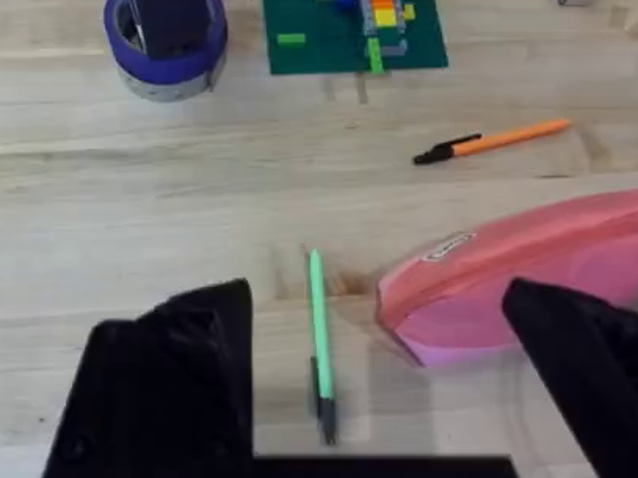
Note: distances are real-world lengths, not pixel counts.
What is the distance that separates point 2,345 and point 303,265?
23.7 cm

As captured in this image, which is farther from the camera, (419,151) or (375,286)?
(419,151)

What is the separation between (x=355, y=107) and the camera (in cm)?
50.9

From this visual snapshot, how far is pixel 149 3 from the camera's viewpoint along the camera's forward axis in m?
0.382

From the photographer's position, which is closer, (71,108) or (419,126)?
(71,108)

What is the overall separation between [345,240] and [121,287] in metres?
0.182

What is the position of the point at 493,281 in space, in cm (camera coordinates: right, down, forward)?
(10.9, 2.7, 38.0)

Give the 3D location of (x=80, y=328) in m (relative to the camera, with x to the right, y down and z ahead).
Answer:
(-0.180, 0.067, 0.412)

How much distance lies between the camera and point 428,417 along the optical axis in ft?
1.431

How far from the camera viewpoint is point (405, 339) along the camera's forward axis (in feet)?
1.410

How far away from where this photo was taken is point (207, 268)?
1.453 ft

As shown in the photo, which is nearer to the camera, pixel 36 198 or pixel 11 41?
pixel 36 198

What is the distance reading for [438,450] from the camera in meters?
0.430

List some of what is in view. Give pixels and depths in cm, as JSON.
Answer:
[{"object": "green pen", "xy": [319, 344], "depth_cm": 43.1}]

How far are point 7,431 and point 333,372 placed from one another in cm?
24.1

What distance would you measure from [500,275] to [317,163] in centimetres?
17.8

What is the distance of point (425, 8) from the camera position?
1.809ft

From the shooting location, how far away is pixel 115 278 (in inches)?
16.85
